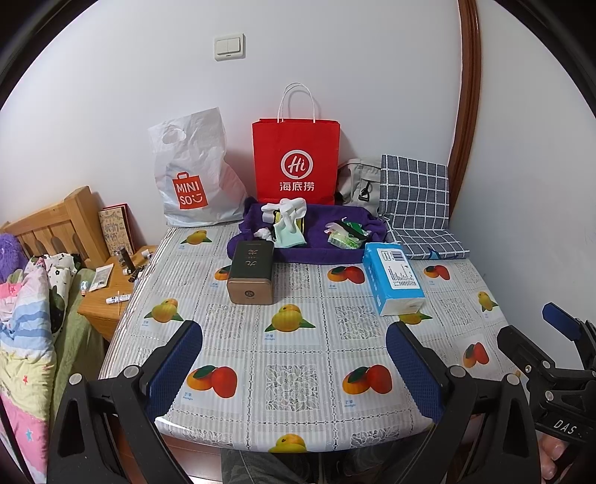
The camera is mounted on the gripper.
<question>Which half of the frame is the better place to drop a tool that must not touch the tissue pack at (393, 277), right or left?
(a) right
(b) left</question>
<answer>(b) left</answer>
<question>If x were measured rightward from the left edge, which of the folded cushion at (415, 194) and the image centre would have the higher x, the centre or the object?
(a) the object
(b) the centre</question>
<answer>(a) the object</answer>
